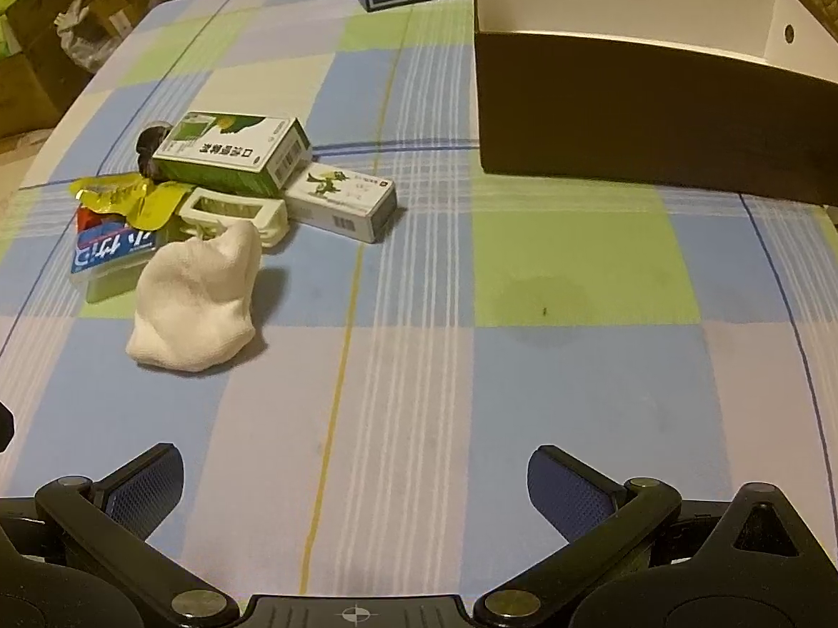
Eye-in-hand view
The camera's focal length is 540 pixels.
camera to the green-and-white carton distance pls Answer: Approx. 36.4 centimetres.
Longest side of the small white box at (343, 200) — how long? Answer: Approx. 8.0 centimetres.
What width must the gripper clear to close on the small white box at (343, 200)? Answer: Approx. 4.6 centimetres.
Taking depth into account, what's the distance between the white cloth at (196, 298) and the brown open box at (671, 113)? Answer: Approx. 33.8 centimetres.
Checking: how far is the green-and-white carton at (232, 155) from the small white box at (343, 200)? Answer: Approx. 8.7 centimetres.
